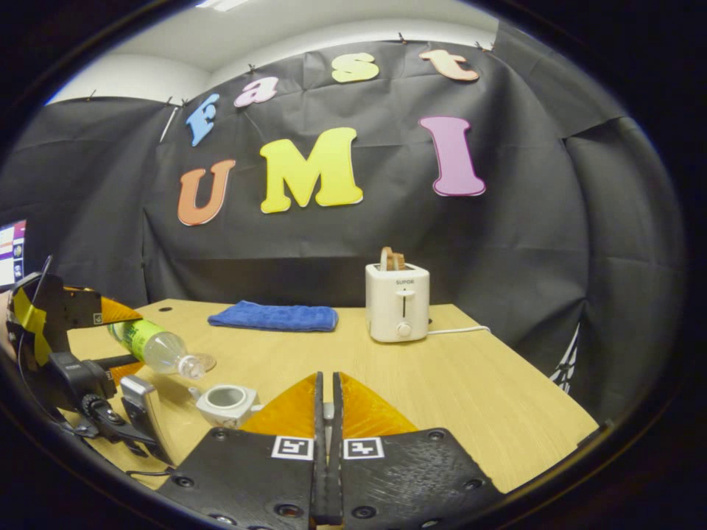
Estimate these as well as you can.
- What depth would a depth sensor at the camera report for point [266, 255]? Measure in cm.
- 73.0 cm.
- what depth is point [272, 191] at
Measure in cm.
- 73.3 cm.
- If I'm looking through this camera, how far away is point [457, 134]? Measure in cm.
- 54.2 cm.
